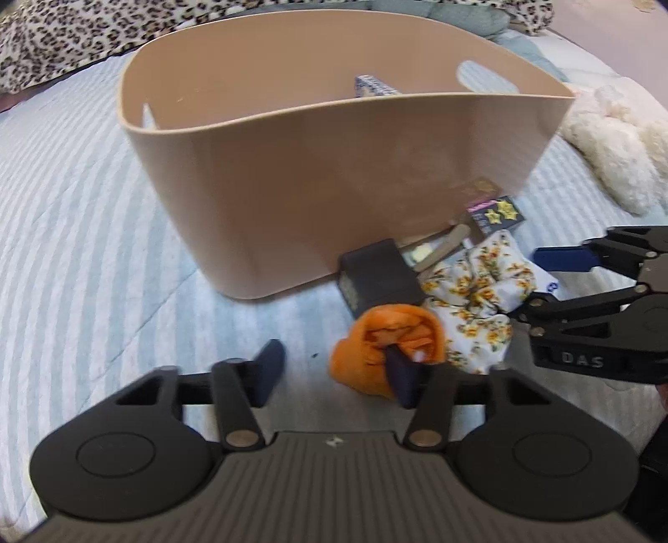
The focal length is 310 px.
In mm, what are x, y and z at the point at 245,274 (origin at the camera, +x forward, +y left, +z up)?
(139, 41, -1)

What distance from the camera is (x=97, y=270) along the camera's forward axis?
0.165 m

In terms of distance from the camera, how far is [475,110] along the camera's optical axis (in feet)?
0.346

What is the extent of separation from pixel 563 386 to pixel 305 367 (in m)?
0.165

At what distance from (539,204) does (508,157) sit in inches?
4.74

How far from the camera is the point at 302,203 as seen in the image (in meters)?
0.111

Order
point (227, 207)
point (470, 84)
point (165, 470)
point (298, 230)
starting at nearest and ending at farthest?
point (165, 470) → point (227, 207) → point (298, 230) → point (470, 84)

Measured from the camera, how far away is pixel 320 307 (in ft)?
0.557

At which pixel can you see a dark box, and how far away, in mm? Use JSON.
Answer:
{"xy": [375, 275], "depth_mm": 151}

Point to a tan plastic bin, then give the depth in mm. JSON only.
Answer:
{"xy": [317, 176], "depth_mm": 102}

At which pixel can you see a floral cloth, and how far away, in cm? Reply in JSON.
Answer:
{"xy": [476, 301], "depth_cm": 15.3}

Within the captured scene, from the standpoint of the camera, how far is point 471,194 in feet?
0.561

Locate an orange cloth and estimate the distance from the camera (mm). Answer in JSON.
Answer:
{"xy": [375, 346], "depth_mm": 128}

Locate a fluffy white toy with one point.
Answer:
(614,146)

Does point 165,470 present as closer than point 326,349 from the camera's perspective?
Yes

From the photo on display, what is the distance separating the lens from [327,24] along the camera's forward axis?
21.2cm

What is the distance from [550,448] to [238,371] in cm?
9.3

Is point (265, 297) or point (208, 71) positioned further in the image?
point (208, 71)

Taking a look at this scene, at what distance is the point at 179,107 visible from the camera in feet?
0.667

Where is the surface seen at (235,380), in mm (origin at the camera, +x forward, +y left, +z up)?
(83, 29, -31)

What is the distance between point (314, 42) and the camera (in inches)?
8.71

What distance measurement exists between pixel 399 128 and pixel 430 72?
0.251 meters
